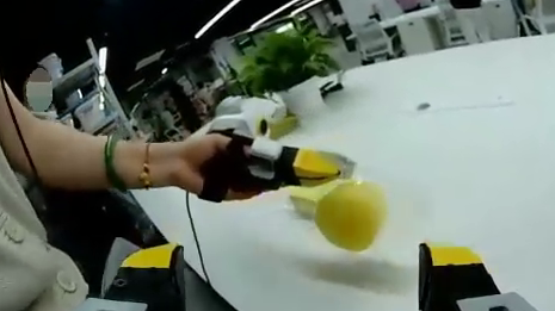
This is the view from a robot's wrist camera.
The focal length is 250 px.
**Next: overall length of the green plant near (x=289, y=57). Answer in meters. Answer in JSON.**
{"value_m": 0.36}

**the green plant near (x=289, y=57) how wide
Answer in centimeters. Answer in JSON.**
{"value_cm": 19}

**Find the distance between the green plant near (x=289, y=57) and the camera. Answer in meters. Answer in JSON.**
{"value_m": 0.81}

